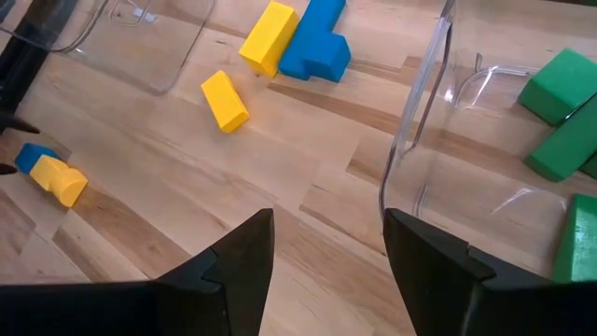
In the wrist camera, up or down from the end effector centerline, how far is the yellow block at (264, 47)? Nudge it 63 mm up.
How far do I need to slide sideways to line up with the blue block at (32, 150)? 355 mm left, roughly.
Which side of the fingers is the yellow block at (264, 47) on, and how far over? 49 mm left.
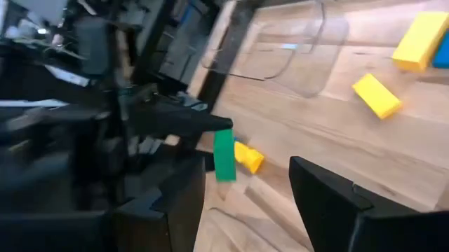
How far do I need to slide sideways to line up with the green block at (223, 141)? 15 mm left, roughly.
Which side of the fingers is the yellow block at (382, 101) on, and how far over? 186 mm right.
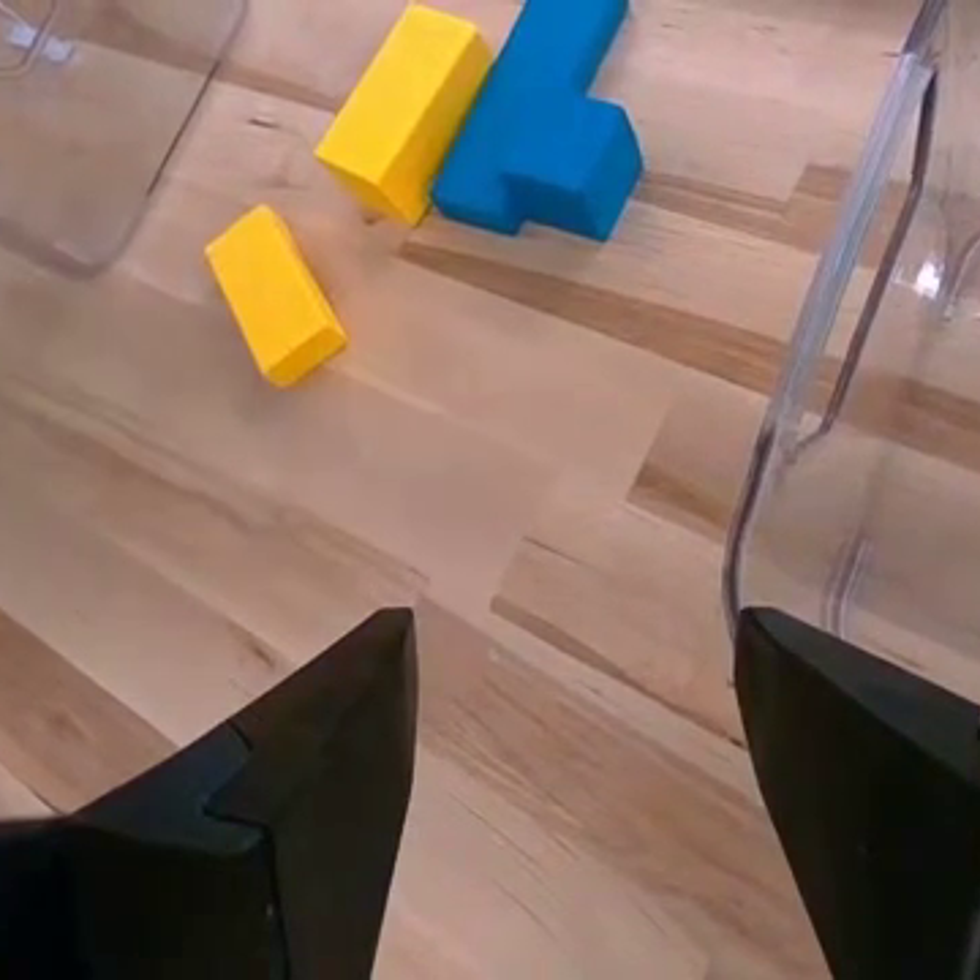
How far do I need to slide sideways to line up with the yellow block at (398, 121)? 45 mm left, roughly.
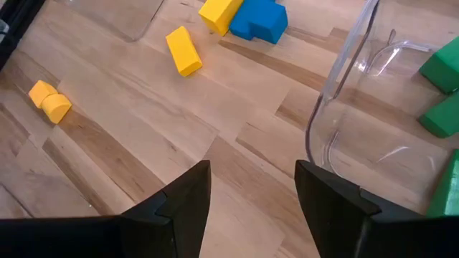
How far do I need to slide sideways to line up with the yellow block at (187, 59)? 69 mm left, roughly.
